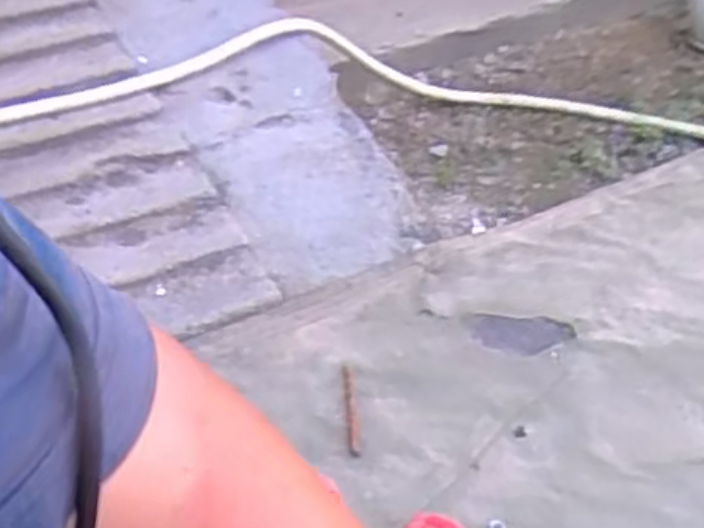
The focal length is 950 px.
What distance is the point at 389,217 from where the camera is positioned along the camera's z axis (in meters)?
1.32

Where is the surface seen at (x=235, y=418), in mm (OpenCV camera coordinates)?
(-32, 42, 253)

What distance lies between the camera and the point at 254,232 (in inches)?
51.40

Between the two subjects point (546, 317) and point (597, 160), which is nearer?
point (546, 317)

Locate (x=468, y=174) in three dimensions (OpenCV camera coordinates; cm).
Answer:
(17.9, -13.7, 147.6)

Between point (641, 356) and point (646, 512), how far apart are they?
0.22m

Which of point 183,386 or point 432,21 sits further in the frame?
point 432,21

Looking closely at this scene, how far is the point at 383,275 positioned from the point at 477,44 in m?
0.57

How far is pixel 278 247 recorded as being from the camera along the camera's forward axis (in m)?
1.29

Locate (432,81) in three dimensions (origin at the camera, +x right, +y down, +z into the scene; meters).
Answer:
(0.138, -0.313, 1.659)

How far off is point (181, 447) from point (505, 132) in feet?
4.46

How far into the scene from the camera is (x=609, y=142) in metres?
1.44

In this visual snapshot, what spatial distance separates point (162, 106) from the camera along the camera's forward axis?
1.41 m

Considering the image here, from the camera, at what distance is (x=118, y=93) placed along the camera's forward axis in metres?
1.33

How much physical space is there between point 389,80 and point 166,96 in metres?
0.43

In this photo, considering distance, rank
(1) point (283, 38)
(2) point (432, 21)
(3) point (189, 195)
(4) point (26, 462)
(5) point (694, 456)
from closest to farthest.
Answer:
1. (4) point (26, 462)
2. (5) point (694, 456)
3. (3) point (189, 195)
4. (1) point (283, 38)
5. (2) point (432, 21)

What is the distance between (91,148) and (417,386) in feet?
2.01

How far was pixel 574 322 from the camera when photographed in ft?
3.76

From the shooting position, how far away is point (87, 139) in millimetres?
1393

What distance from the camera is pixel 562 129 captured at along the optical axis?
1465mm

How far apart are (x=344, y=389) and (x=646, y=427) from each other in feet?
1.10

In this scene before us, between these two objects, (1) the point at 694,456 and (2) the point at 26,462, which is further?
(1) the point at 694,456

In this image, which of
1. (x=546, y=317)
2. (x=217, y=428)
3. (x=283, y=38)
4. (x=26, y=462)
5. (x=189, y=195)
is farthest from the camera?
(x=283, y=38)
